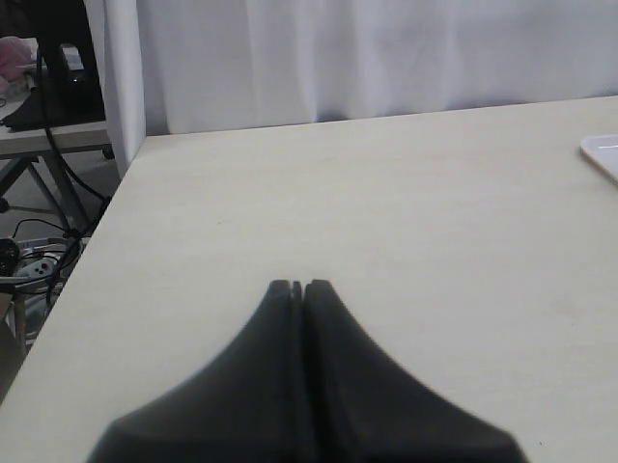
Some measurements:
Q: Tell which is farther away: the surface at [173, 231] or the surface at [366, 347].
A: The surface at [173, 231]
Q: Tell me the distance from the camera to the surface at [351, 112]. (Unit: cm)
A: 64 cm
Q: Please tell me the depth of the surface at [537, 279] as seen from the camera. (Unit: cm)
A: 37 cm
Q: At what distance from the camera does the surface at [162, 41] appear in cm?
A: 56 cm
